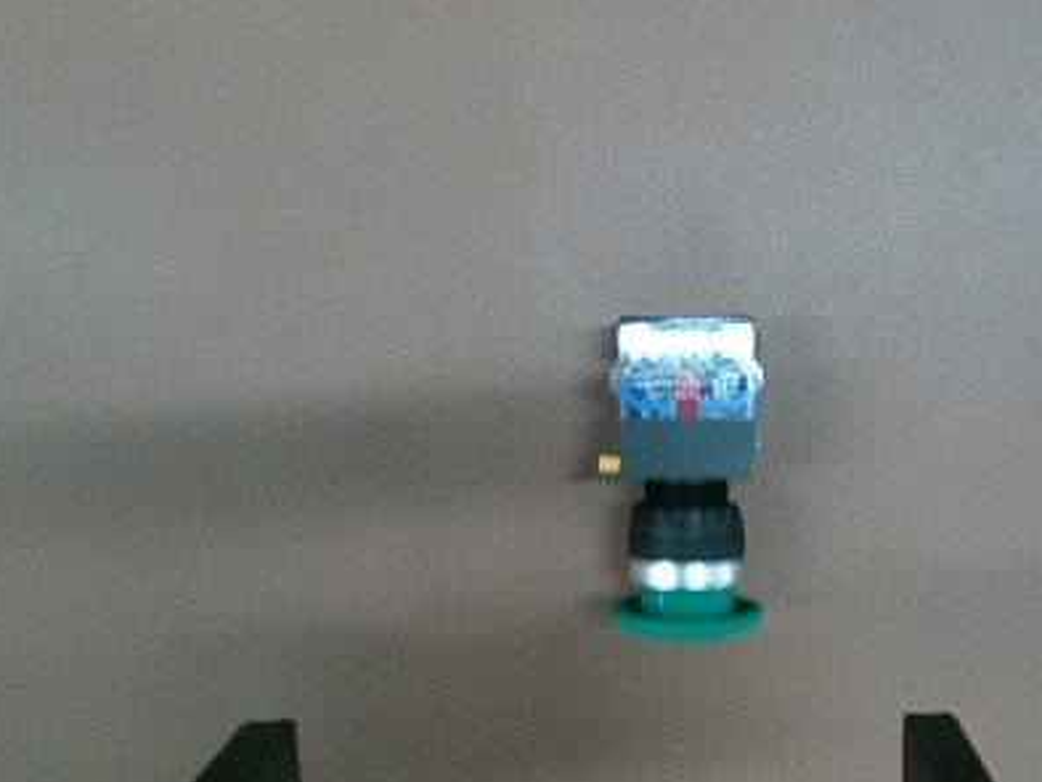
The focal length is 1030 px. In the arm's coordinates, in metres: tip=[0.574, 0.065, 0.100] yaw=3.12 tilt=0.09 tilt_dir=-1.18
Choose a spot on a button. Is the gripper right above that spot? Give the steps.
Button: at (685, 491)
Spot straight below the gripper: (636, 592)
Offset right in the image ≈ 0.012 m
Offset up in the image ≈ 0.025 m
Image right, in the arm's axes = (cos(yaw), sin(yaw)) = (cos(3.12), sin(3.12)) = (-1.000, 0.022)
Image up, in the arm's axes = (-sin(yaw), cos(yaw)) = (-0.022, -1.000)
Move = offset right · image right + offset up · image up = 0.012 · (-1.000, 0.022) + 0.025 · (-0.022, -1.000) = (-0.013, -0.025) m
Target = tip + move = (0.574, 0.065) + (-0.013, -0.025) = (0.561, 0.040) m
Length of the move = √((-0.013)² + (-0.025)²) = 0.028 m
Lined up (within 0.02 m)? 0.028 ≥ 0.02, so no
